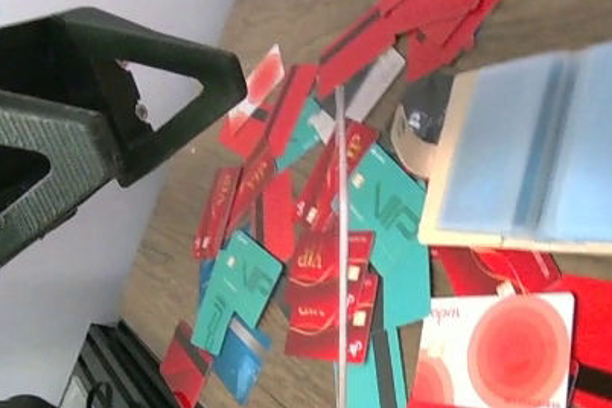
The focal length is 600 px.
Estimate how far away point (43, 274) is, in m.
0.71
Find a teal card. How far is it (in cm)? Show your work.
Location: (244, 279)
Opposite edges: (209, 350), (258, 245)
Size in pixels = √((258 − 209)² + (350 − 245)²) = 116 px
True size ≈ 9.6 cm
Depth = focal length × true size / size in pixels = 600 × 9.6 / 116 = 49.7 cm
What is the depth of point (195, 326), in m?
0.53
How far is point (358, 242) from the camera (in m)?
0.38
